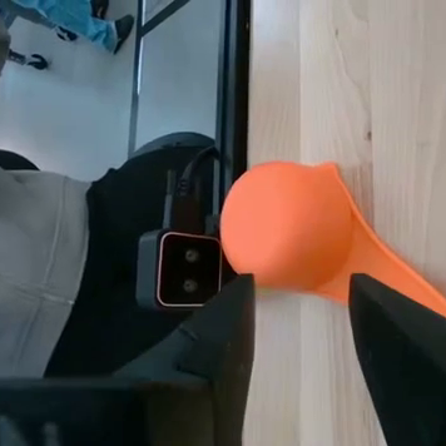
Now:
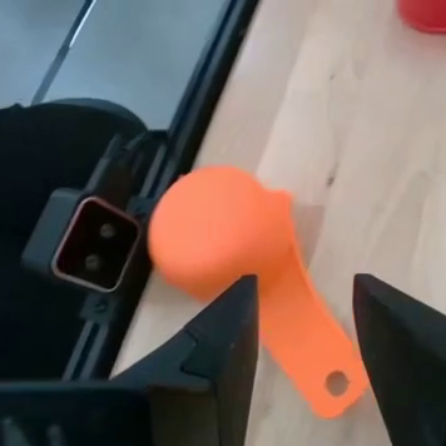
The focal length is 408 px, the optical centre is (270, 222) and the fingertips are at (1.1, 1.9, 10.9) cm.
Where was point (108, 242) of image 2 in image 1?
[197, 265]
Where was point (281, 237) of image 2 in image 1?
[339, 207]
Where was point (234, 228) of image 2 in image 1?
[288, 216]
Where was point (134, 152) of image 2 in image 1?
[191, 178]
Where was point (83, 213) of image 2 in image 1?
[165, 248]
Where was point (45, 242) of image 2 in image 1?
[146, 282]
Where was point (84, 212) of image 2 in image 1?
[166, 247]
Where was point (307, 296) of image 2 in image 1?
[383, 256]
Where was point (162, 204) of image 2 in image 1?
[223, 215]
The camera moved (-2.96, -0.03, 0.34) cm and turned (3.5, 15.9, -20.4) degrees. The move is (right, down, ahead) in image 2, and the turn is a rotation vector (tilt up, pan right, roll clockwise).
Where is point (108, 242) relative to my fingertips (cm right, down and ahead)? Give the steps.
In image 1: (197, 265)
Lens distortion: small
With the camera's turn undone = (197, 265) rotated by (-3.5, -15.9, 20.4) degrees = (55, 243)
Disparity in x = 55 − 108 = -53 px
Pixels from centre = 55 − 270 = -215 px
Depth = (focal length × move right − pixels from centre × move ahead) ÷ disparity = (408 × (-2.96) − (-215) × 0.34) ÷ (-53) = (-1207.68 − (-73.1)) ÷ (-53) = -1134.58 ÷ (-53) = 21.4 cm
Right of the camera = (x − centre x) × depth ÷ focal length = (108 − 270) × 21.4 ÷ 408 = -8.5 cm
Down from the camera = (y − centre y) × depth ÷ focal length = (242 − 222) × 21.4 ÷ 408 = 1.0 cm
Offset = (right, down, depth) − fingertips = (-8.5, 1.0, 21.4) − (1.1, 1.9, 10.9) = (-9.6, -0.9, 10.5) cm
Between the fingers? no
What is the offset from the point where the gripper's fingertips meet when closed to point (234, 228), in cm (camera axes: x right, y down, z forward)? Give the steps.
In image 1: (288, 216)
Lens distortion: small
With the camera's turn undone = (288, 216) rotated by (-3.5, -15.9, 20.4) degrees = (172, 227)
Disparity in x = 172 − 234 = -62 px
Pixels from centre = 172 − 270 = -98 px
Depth = (focal length × move right − pixels from centre × move ahead) ÷ disparity = (408 × (-2.96) − (-98) × 0.34) ÷ (-62) = (-1207.68 − (-33.32)) ÷ (-62) = -1174.36 ÷ (-62) = 18.9 cm
Right of the camera = (x − centre x) × depth ÷ focal length = (234 − 270) × 18.9 ÷ 408 = -1.7 cm
Down from the camera = (y − centre y) × depth ÷ focal length = (228 − 222) × 18.9 ÷ 408 = 0.3 cm
Offset = (right, down, depth) − fingertips = (-1.7, 0.3, 18.9) − (1.1, 1.9, 10.9) = (-2.8, -1.6, 8.0) cm
Between the fingers? no
